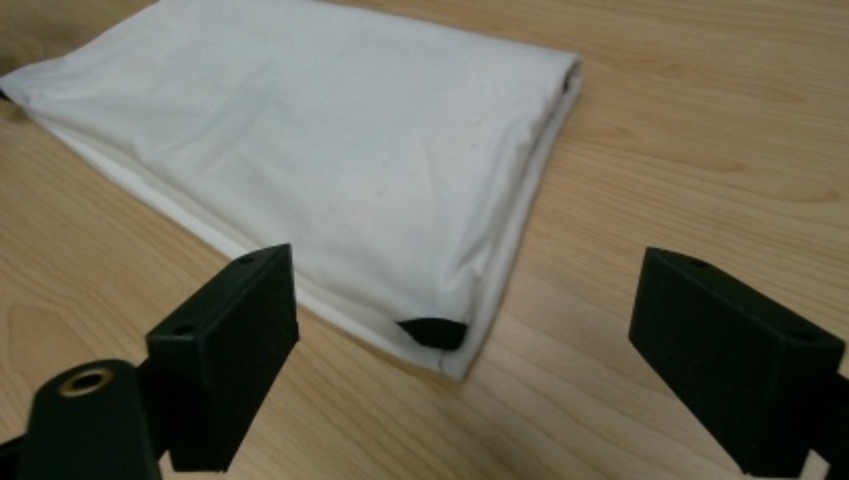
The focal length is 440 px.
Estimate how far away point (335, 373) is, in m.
0.152
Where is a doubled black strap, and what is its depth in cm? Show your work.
Pixel: (437, 333)
Edges: (399, 325), (463, 338)
Apparent size = √((463 - 399)² + (338 - 325)²) = 65 px
True size ≈ 2.2 cm
Depth = focal length · true size / apparent size = 440 · 2.2 / 65 = 14.9 cm
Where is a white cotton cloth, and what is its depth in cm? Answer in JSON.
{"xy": [331, 129], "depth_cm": 22.2}
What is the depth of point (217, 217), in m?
0.202
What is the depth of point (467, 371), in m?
0.147
